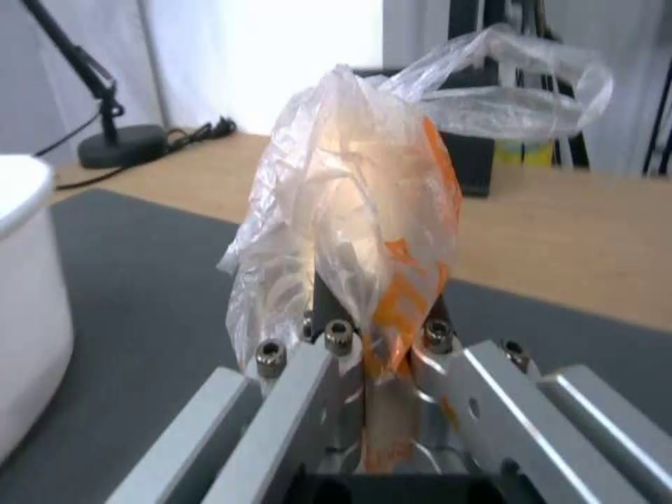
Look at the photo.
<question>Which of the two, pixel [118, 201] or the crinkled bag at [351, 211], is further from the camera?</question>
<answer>pixel [118, 201]</answer>
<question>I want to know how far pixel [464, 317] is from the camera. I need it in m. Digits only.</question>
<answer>0.224</answer>
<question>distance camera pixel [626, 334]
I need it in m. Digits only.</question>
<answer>0.203</answer>
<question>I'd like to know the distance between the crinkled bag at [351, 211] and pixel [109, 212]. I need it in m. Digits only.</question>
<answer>0.384</answer>
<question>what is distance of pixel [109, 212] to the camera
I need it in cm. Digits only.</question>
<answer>38.8</answer>
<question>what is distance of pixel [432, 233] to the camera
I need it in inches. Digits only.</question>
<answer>4.3</answer>
